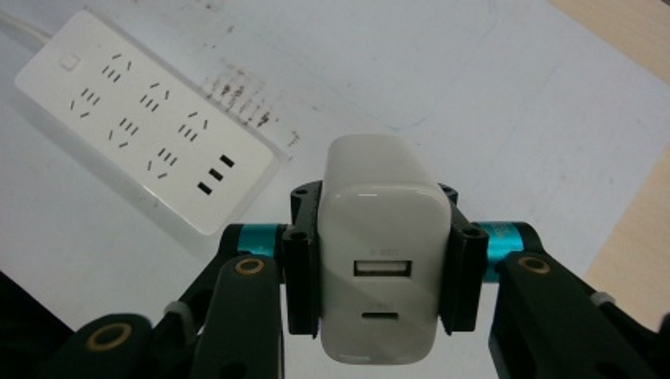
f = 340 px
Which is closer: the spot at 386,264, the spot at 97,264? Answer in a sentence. The spot at 386,264 and the spot at 97,264 differ in depth, and the closer of them is the spot at 386,264.
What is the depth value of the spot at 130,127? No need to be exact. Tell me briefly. The spot at 130,127 is at a depth of 11 inches.
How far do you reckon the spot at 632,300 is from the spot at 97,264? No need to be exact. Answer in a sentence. As the crow flies, the spot at 632,300 to the spot at 97,264 is 18 inches.
